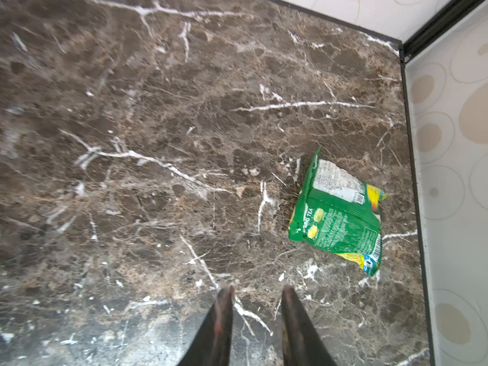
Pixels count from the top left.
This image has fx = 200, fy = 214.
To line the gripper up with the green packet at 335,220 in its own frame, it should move 11.0 centimetres right and 8.4 centimetres down.
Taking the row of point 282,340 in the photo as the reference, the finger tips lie above it.
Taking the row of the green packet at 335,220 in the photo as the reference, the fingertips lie below it.
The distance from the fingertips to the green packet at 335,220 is 21.6 centimetres.
